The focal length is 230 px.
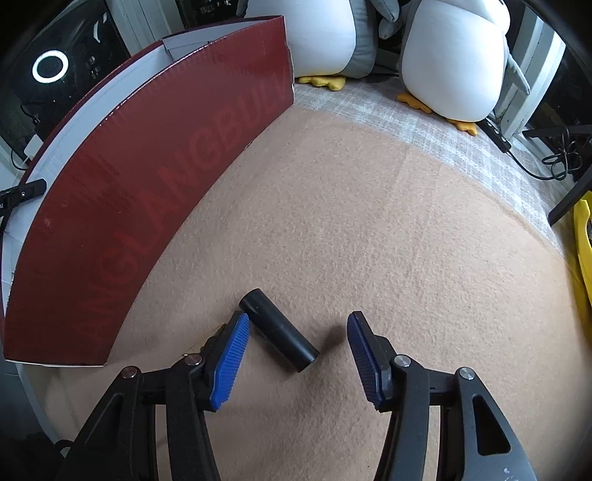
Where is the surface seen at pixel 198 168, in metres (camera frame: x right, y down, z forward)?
(-0.071, -0.064, 0.146)

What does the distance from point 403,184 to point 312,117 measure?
0.110 meters

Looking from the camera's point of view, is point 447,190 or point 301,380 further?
point 447,190

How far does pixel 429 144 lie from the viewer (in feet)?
0.582

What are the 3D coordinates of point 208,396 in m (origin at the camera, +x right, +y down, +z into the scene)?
(-0.030, 0.046, 0.062)

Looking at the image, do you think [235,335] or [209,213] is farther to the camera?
[209,213]

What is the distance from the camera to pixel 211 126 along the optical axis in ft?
0.435

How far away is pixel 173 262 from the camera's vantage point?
151 millimetres

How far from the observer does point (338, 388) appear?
11.7 centimetres

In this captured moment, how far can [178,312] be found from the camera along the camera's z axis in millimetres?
139

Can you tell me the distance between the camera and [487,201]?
15.1 centimetres

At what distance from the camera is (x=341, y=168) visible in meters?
0.168

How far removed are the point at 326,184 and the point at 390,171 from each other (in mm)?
56

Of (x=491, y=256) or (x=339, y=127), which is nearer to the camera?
(x=491, y=256)

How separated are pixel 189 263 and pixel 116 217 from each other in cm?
6.3

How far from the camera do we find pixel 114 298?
0.122 meters

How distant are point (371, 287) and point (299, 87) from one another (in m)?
0.242

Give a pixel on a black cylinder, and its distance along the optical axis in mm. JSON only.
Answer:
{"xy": [279, 329], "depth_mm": 119}
